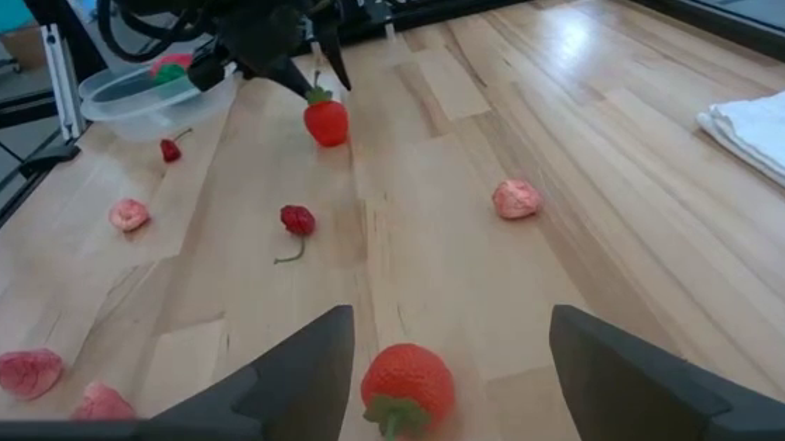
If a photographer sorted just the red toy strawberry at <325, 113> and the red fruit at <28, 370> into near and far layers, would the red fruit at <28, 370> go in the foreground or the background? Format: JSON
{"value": "the foreground"}
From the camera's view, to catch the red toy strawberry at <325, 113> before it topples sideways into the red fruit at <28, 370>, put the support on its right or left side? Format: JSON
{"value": "left"}
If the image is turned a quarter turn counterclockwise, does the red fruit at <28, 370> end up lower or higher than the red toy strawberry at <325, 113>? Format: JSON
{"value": "lower"}
